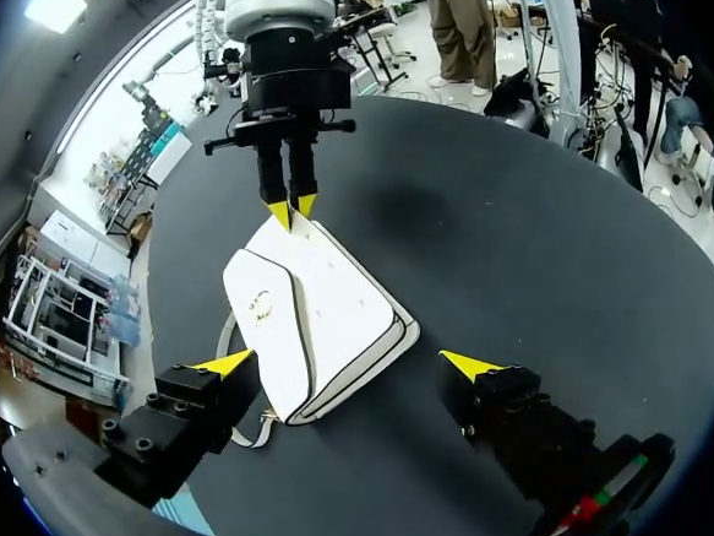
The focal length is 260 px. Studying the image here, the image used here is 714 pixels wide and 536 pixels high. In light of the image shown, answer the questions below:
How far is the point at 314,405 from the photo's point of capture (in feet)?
0.604

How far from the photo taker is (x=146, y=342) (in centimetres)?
208.6

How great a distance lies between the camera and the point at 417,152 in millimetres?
313

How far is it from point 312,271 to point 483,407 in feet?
0.585

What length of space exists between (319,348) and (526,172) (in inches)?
11.00

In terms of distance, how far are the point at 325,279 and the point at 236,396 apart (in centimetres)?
13.5

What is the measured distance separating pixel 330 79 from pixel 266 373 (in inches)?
9.25

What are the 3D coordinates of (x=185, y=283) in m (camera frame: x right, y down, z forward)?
(-0.340, 0.032, 0.435)

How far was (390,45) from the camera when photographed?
2408 millimetres

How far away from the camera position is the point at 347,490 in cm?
17.1

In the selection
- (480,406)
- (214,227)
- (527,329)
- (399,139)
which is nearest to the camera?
(480,406)

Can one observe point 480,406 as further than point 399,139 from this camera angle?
No

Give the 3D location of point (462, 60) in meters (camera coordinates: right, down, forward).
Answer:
(0.902, -1.715, 1.511)

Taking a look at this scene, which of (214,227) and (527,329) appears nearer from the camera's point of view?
(527,329)

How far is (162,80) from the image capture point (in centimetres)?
279.7

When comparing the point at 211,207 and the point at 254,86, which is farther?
the point at 211,207

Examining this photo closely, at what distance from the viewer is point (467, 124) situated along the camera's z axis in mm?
299

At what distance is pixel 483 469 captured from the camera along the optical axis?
0.456 ft

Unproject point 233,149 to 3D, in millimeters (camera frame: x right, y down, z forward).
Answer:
(-367, -357, 656)

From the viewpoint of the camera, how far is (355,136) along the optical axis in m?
0.388

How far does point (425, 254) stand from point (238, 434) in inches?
11.69

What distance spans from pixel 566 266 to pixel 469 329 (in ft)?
0.360

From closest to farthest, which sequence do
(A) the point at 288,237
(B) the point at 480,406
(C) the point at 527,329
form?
(B) the point at 480,406 < (C) the point at 527,329 < (A) the point at 288,237
